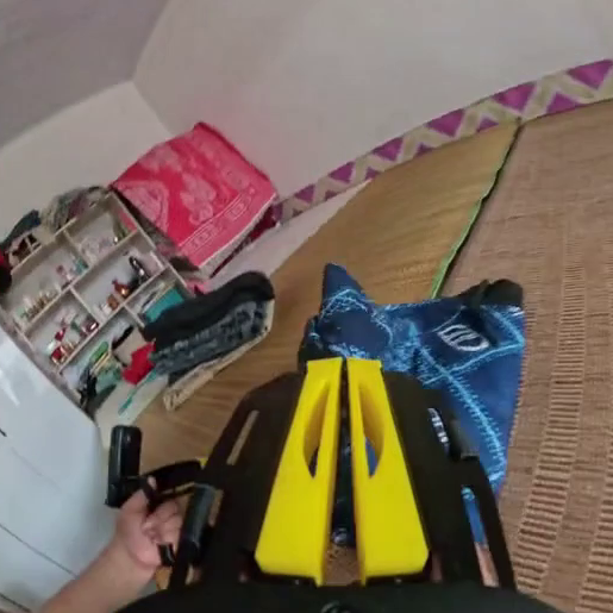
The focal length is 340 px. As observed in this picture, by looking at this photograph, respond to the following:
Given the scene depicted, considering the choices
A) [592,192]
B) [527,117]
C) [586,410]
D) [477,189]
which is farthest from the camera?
[527,117]

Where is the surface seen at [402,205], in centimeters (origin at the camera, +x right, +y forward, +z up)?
(41.5, 144.4, 45.9)

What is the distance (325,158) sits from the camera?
9.422ft

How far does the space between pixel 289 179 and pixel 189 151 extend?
1.049 metres

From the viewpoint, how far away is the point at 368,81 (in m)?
2.190

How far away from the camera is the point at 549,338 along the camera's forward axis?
0.420 m

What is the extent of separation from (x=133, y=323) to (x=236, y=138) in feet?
6.789

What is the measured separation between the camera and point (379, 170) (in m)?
2.638

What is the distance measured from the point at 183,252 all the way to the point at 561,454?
10.264ft

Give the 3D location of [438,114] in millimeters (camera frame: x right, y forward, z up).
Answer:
(856, 2056, 1359)

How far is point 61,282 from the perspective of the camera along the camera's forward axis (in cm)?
285.7

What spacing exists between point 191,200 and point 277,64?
1426mm

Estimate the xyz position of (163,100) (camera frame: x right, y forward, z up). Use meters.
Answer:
(-1.704, 3.475, 2.431)

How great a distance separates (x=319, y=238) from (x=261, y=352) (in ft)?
3.410

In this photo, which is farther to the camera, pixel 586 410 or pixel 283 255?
pixel 283 255

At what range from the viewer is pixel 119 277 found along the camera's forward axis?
3.126 meters

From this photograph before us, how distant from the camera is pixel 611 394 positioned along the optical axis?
0.287 m

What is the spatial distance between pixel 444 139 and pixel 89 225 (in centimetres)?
324.0

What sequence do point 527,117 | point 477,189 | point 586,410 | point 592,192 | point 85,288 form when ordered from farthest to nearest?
1. point 85,288
2. point 527,117
3. point 477,189
4. point 592,192
5. point 586,410

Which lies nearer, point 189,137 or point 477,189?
point 477,189

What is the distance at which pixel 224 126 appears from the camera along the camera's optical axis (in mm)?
3267

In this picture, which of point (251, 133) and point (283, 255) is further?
point (251, 133)

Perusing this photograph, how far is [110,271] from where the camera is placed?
3090mm
